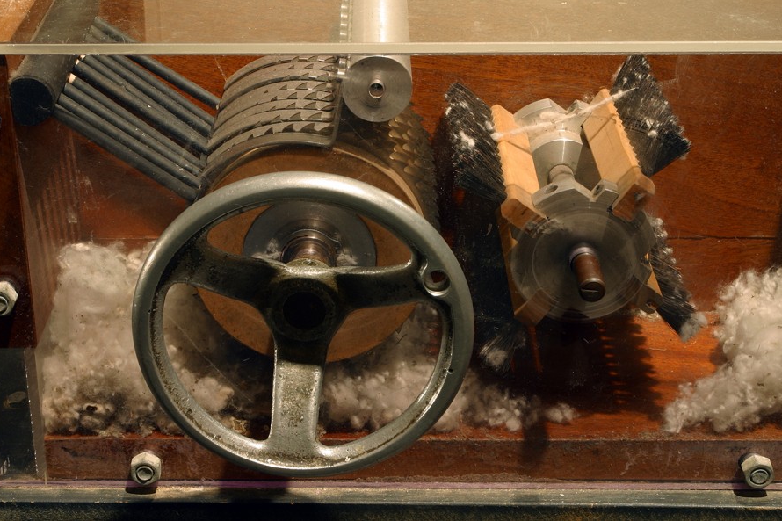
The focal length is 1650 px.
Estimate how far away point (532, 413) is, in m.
0.89
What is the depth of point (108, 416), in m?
0.88
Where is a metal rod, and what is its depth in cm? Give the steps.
Location: (123, 154)
Opposite edges: (54, 110), (193, 198)
Size in the image = √((193 − 54)² + (198 − 110)²) = 165 px
Physical size ≈ 8.5 cm
Depth = focal length × physical size ÷ size in the image = 1650 × 8.5 ÷ 165 = 85.0 cm
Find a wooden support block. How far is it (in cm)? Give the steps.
Location: (616, 156)
Opposite edges: (595, 97), (636, 211)
Size in the image = √((636 − 595)² + (211 − 97)²) = 121 px
Physical size ≈ 6.3 cm
Depth = focal length × physical size ÷ size in the image = 1650 × 6.3 ÷ 121 = 85.9 cm
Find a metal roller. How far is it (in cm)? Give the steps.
Location: (311, 146)
Opposite edges: (290, 56), (343, 357)
Size in the image = √((343 − 290)² + (357 − 56)²) = 306 px
Physical size ≈ 15.4 cm
Depth = focal length × physical size ÷ size in the image = 1650 × 15.4 ÷ 306 = 83.0 cm
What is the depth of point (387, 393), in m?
0.88
